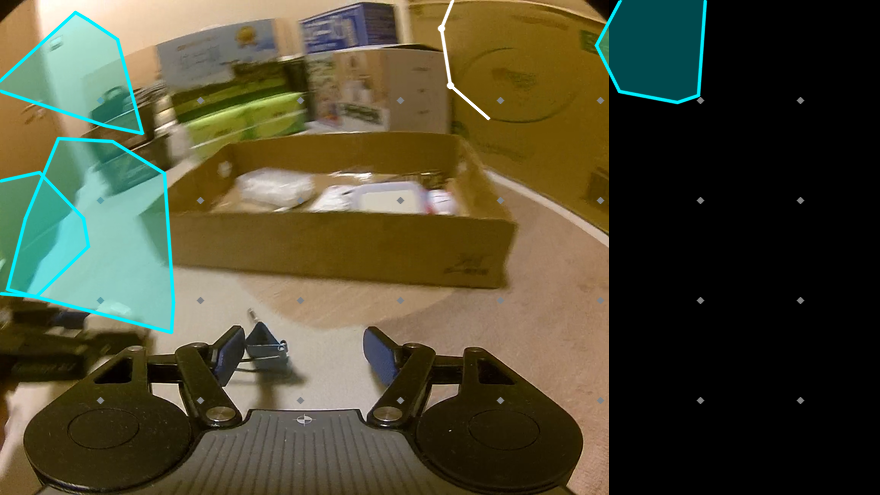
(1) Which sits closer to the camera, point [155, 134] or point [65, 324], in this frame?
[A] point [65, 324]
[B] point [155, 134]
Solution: [A] point [65, 324]
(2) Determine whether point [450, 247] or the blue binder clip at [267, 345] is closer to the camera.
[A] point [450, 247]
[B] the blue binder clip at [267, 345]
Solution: [B] the blue binder clip at [267, 345]
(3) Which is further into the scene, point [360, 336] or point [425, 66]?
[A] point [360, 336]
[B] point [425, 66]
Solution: [B] point [425, 66]
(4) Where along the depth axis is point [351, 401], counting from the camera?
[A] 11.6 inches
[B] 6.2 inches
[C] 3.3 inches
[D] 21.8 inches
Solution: [B] 6.2 inches
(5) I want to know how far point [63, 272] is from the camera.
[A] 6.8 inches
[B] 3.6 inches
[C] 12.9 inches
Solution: [C] 12.9 inches
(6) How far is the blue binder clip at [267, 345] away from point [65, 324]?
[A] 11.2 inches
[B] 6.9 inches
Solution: [B] 6.9 inches
